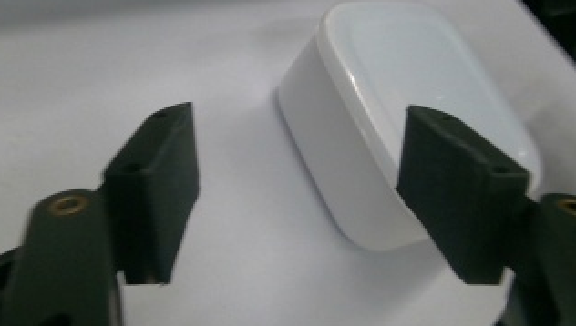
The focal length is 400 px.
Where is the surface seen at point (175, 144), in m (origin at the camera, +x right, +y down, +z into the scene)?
(-0.026, -0.004, 0.089)

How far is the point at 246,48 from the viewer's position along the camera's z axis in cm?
24.3

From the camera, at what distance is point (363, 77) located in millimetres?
180

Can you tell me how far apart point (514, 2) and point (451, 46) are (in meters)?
0.354

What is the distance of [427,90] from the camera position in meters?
0.198

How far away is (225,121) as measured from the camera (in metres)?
0.212

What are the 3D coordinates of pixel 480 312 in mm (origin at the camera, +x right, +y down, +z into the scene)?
(116, 90, 246)

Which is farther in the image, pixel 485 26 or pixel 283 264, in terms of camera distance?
pixel 485 26

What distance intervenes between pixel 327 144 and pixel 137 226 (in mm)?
138

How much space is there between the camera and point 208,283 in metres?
0.173

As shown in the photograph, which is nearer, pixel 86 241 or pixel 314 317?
pixel 86 241

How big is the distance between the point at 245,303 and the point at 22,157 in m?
0.112

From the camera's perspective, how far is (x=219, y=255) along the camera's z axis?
18.1cm

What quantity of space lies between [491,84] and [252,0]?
0.522ft

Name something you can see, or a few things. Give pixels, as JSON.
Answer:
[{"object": "container", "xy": [396, 117]}]

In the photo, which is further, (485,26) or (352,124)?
(485,26)

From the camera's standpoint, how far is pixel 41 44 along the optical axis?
179 mm

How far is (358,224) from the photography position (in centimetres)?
20.6
